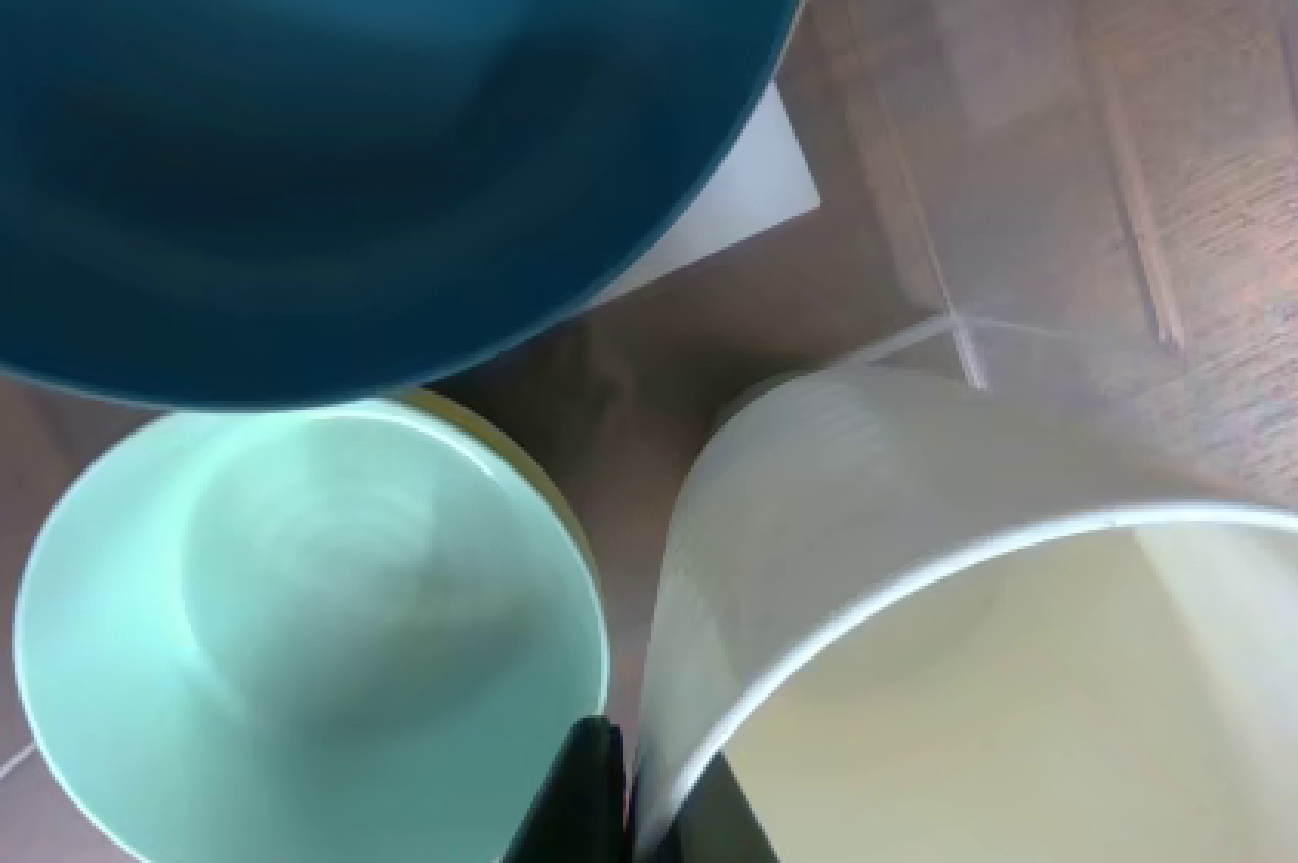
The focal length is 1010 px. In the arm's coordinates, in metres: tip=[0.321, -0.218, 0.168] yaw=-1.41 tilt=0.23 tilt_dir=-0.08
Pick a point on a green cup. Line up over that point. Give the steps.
Green cup: at (316, 630)
Going straight down, the gripper lands at: (610, 390)
Offset right in the picture ≈ -0.074 m
Offset up in the picture ≈ -0.057 m
Picture right, in the arm's axes = (cos(yaw), sin(yaw)) = (cos(-1.41), sin(-1.41)) = (0.160, -0.987)
Picture up, in the arm's axes = (-sin(yaw), cos(yaw)) = (0.987, 0.160)
Move = offset right * picture right + offset up * picture up = -0.074 * (0.160, -0.987) + (-0.057) * (0.987, 0.160) = (-0.068, 0.064) m
Target = tip + move = (0.321, -0.218) + (-0.068, 0.064) = (0.253, -0.154) m
Length of the move = sqrt((-0.068)^2 + 0.064^2) = 0.093 m
Lined up already (within 0.02 m)? 0.093 >= 0.02, so no
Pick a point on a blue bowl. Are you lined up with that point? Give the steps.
Blue bowl: at (226, 130)
Going straight down, the gripper lands at: (610, 390)
Offset right in the picture ≈ -0.083 m
Offset up in the picture ≈ 0.063 m
Picture right, in the arm's axes = (cos(yaw), sin(yaw)) = (cos(-1.41), sin(-1.41)) = (0.160, -0.987)
Picture up, in the arm's axes = (-sin(yaw), cos(yaw)) = (0.987, 0.160)
Move = offset right * picture right + offset up * picture up = -0.083 * (0.160, -0.987) + 0.063 * (0.987, 0.160) = (0.049, 0.092) m
Target = tip + move = (0.321, -0.218) + (0.049, 0.092) = (0.370, -0.126) m
Length of the move = sqrt(0.049^2 + 0.092^2) = 0.104 m
Lined up (within 0.02 m)? 0.104 >= 0.02, so no
